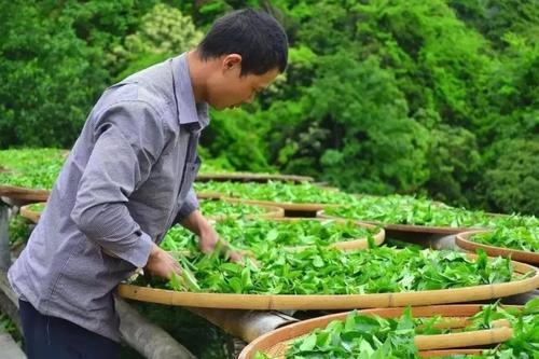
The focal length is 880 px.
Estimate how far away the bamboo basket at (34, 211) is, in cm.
434.4
